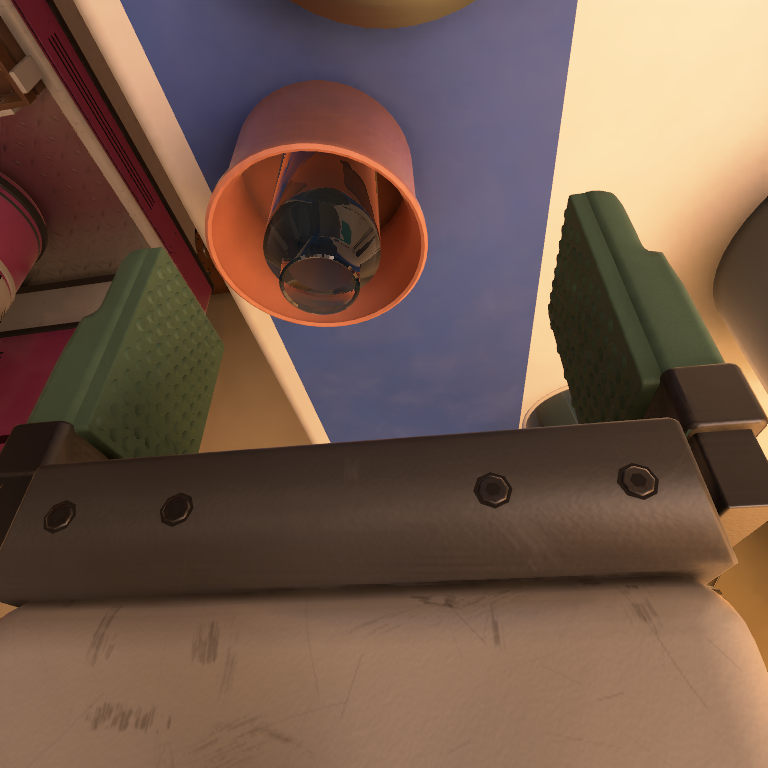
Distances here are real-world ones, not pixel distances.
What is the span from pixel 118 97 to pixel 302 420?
85.6cm

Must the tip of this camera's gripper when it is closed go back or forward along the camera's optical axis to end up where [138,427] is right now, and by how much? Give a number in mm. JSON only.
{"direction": "back", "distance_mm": 26}

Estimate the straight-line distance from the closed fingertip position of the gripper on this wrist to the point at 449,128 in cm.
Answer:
12.0

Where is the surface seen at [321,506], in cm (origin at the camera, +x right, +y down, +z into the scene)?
(-0.8, 1.6, 6.5)

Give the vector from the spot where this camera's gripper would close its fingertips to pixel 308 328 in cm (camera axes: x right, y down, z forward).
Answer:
(-4.4, -0.8, 17.9)

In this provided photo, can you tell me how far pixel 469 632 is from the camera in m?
0.05

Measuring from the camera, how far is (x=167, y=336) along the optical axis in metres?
0.12

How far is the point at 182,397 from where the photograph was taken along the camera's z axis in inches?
4.79

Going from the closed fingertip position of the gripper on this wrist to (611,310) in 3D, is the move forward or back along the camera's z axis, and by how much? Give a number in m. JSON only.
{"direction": "back", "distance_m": 0.041}

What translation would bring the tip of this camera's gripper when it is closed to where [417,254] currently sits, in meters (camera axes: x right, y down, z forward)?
(0.017, -0.026, 0.071)

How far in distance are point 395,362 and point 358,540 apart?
0.909 ft

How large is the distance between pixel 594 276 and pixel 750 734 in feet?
0.24

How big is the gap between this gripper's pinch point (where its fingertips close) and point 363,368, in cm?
21.3

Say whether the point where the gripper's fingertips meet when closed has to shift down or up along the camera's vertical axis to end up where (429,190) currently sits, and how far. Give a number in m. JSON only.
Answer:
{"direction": "up", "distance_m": 0.065}

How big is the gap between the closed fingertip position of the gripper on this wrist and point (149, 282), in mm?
53

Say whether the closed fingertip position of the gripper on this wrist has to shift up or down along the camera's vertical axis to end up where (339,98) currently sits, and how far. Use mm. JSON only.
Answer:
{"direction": "up", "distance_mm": 82}

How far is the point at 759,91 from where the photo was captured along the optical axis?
0.20 meters

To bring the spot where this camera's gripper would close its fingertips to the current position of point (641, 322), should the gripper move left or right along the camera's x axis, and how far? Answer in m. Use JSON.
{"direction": "right", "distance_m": 0.048}

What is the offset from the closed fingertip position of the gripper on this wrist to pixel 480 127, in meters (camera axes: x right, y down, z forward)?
(0.045, -0.083, 0.081)

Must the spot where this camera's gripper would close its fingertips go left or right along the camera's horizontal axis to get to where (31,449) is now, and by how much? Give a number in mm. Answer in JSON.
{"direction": "left", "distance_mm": 57}
